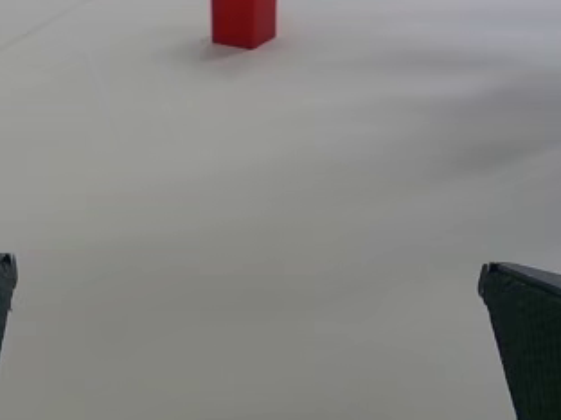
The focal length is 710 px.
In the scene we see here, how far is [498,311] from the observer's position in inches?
4.02

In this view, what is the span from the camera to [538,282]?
0.093 m

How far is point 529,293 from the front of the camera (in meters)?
0.093

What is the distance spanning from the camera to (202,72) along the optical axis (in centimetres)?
44.5
